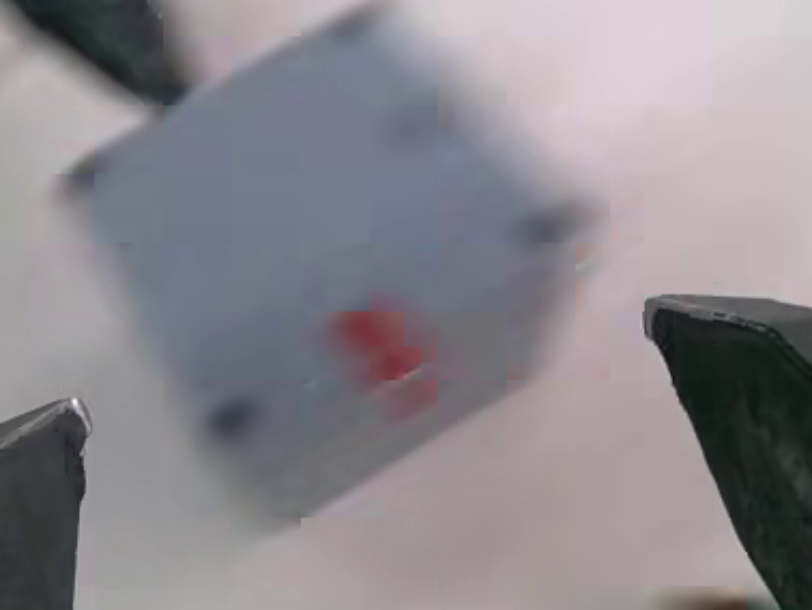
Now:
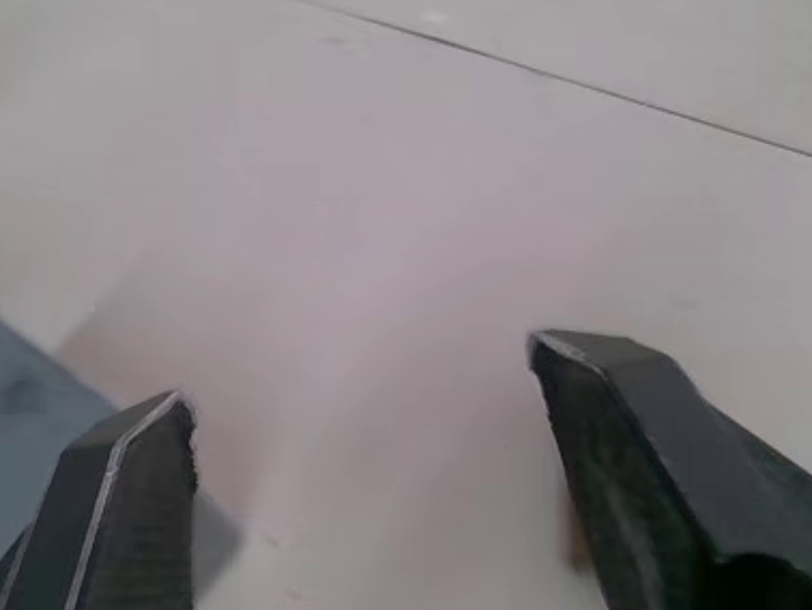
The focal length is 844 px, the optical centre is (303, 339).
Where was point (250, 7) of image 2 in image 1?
out of view
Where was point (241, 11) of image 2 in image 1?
out of view
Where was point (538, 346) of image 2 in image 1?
on the gripper
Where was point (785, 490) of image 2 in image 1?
on the gripper
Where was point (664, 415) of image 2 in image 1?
on the gripper
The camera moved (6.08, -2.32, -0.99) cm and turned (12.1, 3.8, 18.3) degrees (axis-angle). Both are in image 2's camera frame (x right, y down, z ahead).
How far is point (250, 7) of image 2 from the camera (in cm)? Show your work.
In image 1: out of view, so can't triangulate
Depth by eye ≈ 32.5 cm
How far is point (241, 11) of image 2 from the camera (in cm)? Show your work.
In image 1: out of view, so can't triangulate
Depth by eye ≈ 32.5 cm
